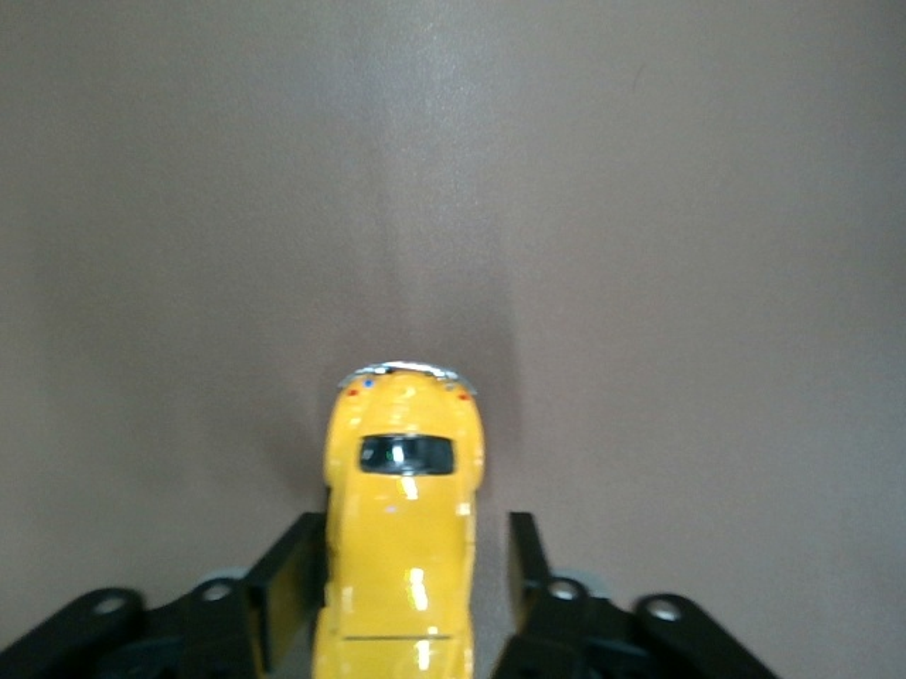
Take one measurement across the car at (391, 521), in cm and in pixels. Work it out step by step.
Real span ~ 3.9 cm
Opposite edges: (328, 518), (475, 526)
Span in pixels = sqrt((475 - 328)**2 + (526 - 518)**2) = 147 px
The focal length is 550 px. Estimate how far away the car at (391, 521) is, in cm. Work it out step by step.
Distance = focal length * real span / span in pixels = 550 * 3.9 / 147 = 14.6 cm
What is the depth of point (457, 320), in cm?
17.8
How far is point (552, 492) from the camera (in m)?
0.183
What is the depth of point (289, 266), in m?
0.171
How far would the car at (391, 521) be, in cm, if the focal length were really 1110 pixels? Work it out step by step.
Distance = focal length * real span / span in pixels = 1110 * 3.9 / 147 = 29.4 cm
